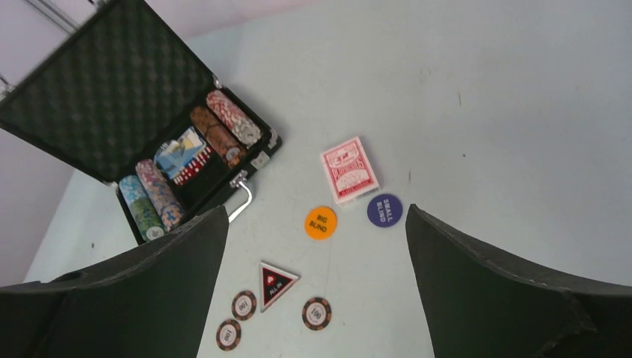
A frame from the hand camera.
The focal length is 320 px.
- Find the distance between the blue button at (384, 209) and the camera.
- ~17.2 inches.
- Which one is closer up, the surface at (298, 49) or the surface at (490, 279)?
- The surface at (490, 279).
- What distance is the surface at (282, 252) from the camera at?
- ~18.5 inches.
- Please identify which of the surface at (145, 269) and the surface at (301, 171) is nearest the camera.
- The surface at (145, 269).
